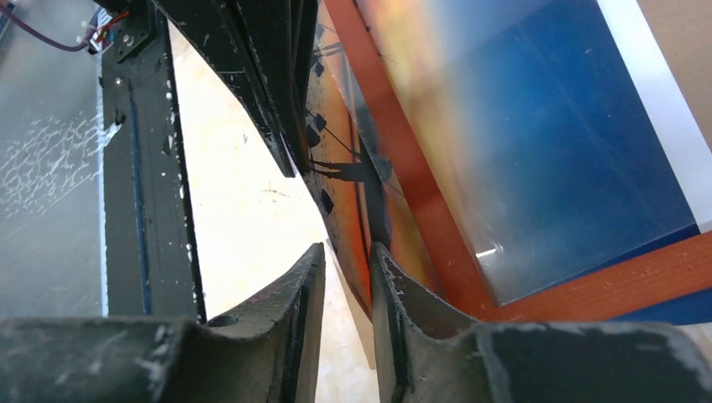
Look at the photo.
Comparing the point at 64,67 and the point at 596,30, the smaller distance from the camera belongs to the point at 596,30.
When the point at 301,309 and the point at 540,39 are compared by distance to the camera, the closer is the point at 301,309.
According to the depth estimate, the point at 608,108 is 200 mm from the camera.
